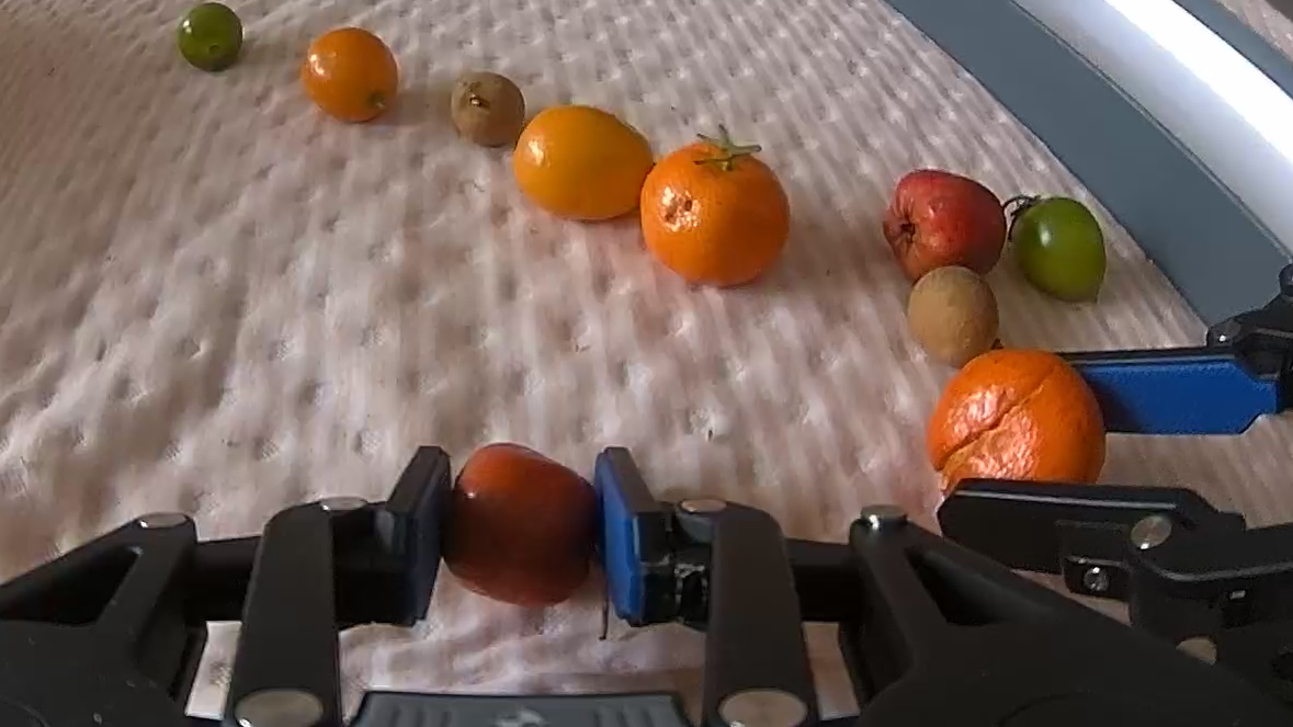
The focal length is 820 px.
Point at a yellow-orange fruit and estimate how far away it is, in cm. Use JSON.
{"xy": [583, 160], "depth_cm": 22.1}
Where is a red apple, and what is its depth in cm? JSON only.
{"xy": [945, 224], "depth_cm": 19.7}
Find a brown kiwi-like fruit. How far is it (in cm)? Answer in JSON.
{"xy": [488, 109], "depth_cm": 25.1}
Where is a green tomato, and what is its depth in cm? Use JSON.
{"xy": [1061, 248], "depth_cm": 19.8}
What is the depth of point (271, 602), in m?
0.079
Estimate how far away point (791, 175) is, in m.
0.249
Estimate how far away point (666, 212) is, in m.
0.205
